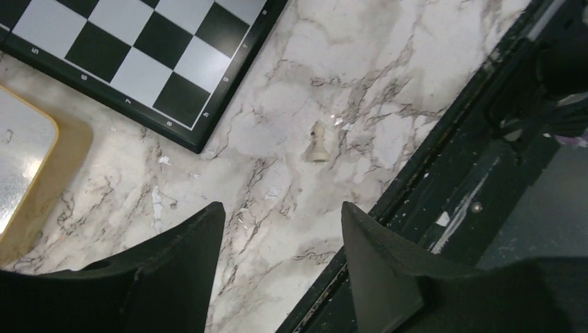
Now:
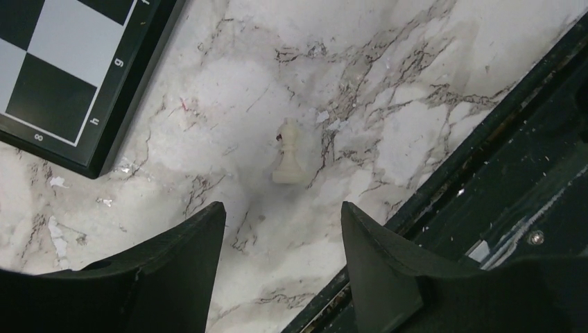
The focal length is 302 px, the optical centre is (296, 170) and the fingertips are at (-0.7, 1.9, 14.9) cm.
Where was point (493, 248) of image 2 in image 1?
[451, 216]
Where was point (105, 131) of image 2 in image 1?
[211, 121]
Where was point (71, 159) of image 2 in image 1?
[186, 140]
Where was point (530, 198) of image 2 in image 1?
[469, 180]
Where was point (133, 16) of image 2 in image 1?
[237, 54]
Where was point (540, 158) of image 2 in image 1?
[470, 153]
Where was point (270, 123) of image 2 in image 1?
[307, 124]
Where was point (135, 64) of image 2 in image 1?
[235, 81]
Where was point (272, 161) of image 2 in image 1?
[307, 150]
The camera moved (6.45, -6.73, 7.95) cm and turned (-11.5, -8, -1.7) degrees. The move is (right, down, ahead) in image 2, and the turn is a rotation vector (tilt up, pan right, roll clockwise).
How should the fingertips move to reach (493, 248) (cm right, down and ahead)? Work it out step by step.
In image 1: (451, 216)
Lens distortion: small
With the camera's turn undone = (451, 216) rotated by (11.5, 8, 1.7) degrees = (506, 162)
Disparity in y = 162 - 248 = -86 px
Pixels from centre = 162 - 170 = -8 px
Depth = (focal length · move down - pixels from centre · move ahead) / disparity = (302 · (-6.73) - (-8) · 7.95) / (-86) = (-2032.46 - (-63.6)) / (-86) = -1968.86 / (-86) = 22.9 cm
Right of the camera ≈ 15.1 cm
Down from the camera ≈ 6.0 cm
From the fingertips = (right, down, depth) - fingertips = (15.1, 6.0, 22.9) - (-0.7, 1.9, 14.9) = (15.8, 4.1, 8.0) cm
Between the fingers? no
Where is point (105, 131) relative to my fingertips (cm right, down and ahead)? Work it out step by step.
In image 1: (211, 121)
Lens distortion: small
With the camera's turn undone = (211, 121) rotated by (11.5, 8, 1.7) degrees = (254, 56)
Disparity in x = 254 - 105 = 149 px
Pixels from centre = 254 - 296 = -42 px
Depth = (focal length · move right - pixels from centre · move ahead) / disparity = (302 · 6.45 - (-42) · 7.95) / 149 = (1947.9 - (-333.9)) / 149 = 2281.8 / 149 = 15.3 cm
Right of the camera ≈ -9.9 cm
Down from the camera ≈ -2.0 cm
From the fingertips = (right, down, depth) - fingertips = (-9.9, -2.0, 15.3) - (-0.7, 1.9, 14.9) = (-9.2, -3.9, 0.4) cm
Between the fingers? no
